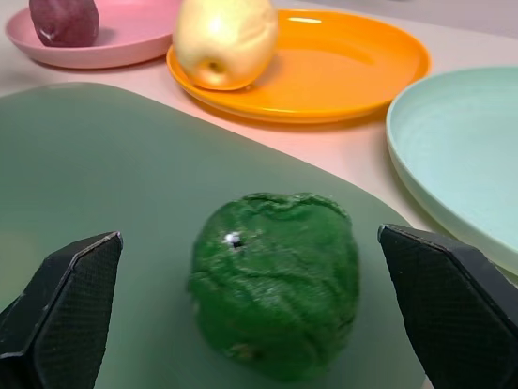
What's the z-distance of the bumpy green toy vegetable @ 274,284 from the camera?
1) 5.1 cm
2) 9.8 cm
2) 9.8 cm

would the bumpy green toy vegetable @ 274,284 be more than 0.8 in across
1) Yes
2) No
1) Yes

